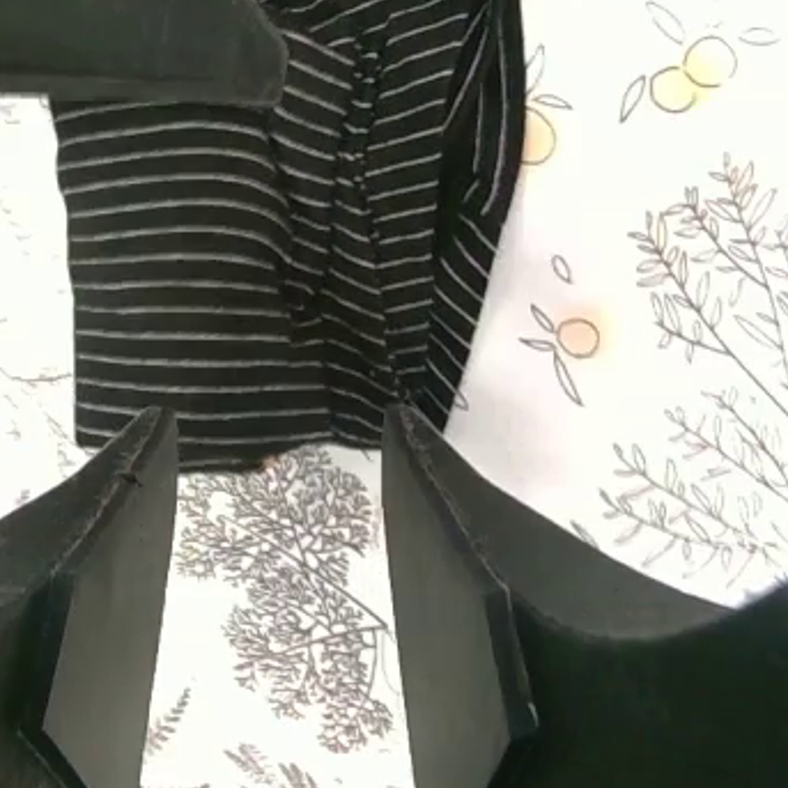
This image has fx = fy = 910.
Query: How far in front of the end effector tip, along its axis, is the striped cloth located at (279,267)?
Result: 0.044 metres
